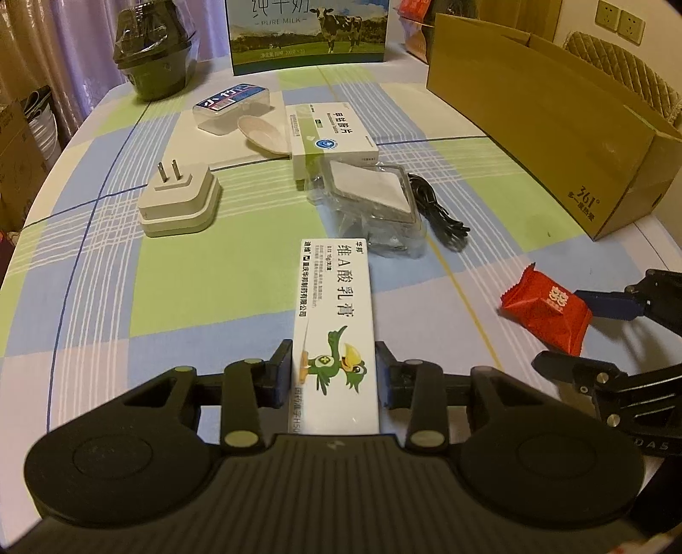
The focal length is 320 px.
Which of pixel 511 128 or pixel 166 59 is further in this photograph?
pixel 166 59

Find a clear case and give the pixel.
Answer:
(232, 106)

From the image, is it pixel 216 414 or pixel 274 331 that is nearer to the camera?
pixel 216 414

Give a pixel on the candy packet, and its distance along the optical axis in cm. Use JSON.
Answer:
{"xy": [545, 313], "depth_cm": 16.7}

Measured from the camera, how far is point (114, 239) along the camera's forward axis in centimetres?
22.9

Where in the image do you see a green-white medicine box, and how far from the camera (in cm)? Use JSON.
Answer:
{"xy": [328, 136], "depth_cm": 26.0}

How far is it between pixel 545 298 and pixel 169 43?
1.790ft

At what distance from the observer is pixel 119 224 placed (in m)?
0.240

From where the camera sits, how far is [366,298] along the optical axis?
0.525ft

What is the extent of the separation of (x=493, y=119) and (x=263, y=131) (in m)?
0.269

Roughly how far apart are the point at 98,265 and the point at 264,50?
1.417ft

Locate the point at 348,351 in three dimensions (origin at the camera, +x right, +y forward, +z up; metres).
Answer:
(0.006, 0.142, -0.037)

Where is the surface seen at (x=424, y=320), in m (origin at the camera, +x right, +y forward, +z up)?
(0.054, 0.188, -0.030)

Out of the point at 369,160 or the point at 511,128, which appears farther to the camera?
the point at 511,128

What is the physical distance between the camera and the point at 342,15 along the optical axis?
408mm

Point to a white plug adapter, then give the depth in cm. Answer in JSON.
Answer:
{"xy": [179, 200], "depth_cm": 21.6}

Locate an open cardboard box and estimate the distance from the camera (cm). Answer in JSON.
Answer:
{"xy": [554, 127], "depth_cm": 23.8}

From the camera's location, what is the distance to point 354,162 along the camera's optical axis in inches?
9.66

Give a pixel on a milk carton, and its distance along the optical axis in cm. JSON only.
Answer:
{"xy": [307, 30], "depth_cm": 41.9}

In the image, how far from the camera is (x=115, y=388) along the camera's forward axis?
15.2cm

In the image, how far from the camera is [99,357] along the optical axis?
0.534ft

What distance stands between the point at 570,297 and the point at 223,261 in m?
0.239

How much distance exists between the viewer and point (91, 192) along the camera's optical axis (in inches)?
10.63
